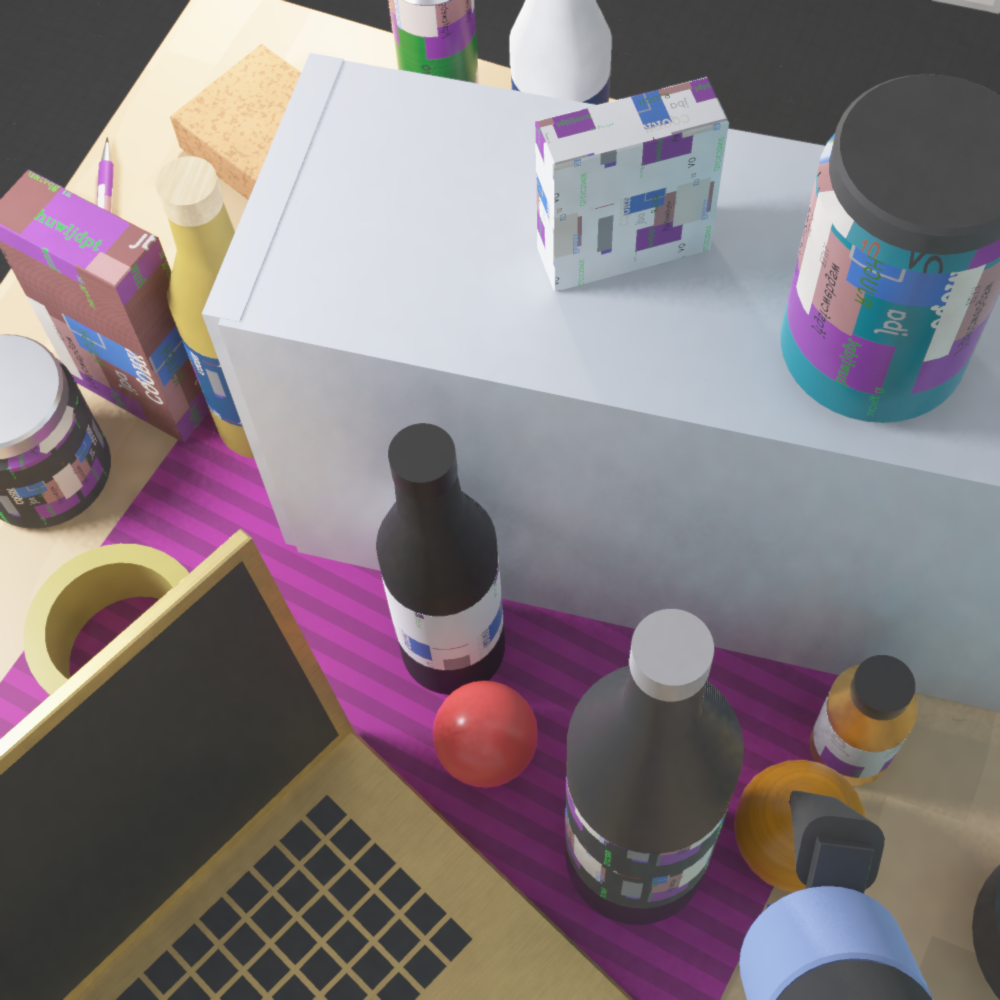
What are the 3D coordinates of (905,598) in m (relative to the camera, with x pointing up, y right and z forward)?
(-0.049, 0.201, 0.770)

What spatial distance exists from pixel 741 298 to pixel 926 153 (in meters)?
0.148

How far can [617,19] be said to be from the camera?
193.9 centimetres

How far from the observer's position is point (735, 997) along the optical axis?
80.1cm

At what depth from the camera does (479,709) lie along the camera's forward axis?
81.5 centimetres

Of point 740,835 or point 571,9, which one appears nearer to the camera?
point 740,835

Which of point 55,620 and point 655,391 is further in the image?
point 55,620

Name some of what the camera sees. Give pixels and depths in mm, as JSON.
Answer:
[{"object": "bottle", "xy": [650, 774], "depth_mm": 628}]

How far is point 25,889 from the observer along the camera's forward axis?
0.712 m

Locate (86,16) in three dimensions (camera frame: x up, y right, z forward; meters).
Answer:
(0.614, -0.525, 1.971)

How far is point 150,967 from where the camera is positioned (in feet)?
2.633

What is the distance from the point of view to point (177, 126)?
1037 mm

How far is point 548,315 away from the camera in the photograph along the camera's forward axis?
2.299 ft

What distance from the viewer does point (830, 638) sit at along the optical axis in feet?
2.740

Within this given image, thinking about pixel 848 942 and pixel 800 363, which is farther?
pixel 800 363

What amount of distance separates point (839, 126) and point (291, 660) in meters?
0.372

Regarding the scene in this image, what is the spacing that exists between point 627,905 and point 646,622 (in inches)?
10.32

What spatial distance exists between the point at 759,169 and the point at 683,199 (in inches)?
3.14
